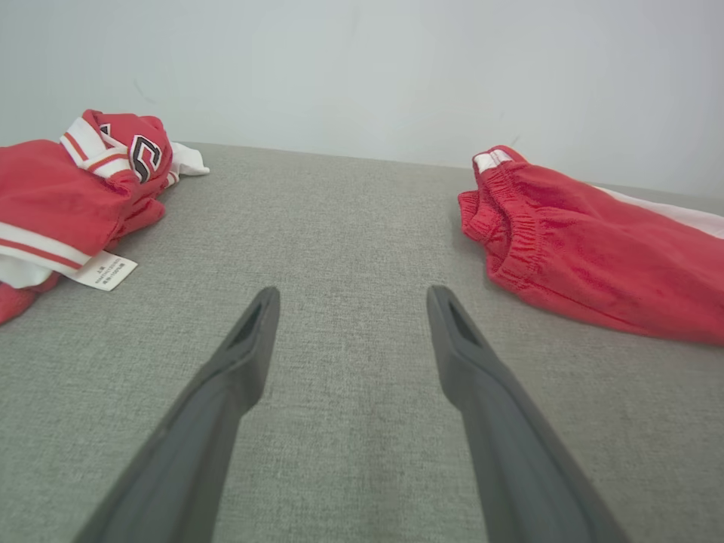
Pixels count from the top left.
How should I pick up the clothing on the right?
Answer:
Pinch a raised fold of the fabric between the fingers and lift it gently.
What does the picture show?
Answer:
Two crumpled red and white pieces of clothing lie on a grey fabric surface, one on the left and one on the right, with two gripper fingers in the foreground.
Next: the point seen at (2, 197) or the spot at pixel (498, 93), which is closer to the camera? Answer in a sentence.
Answer:
Comparing the point seen at (2, 197) with the spot at pixel (498, 93), the nearer to the camera is the point seen at (2, 197).
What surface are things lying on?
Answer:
A grey fabric-like surface.
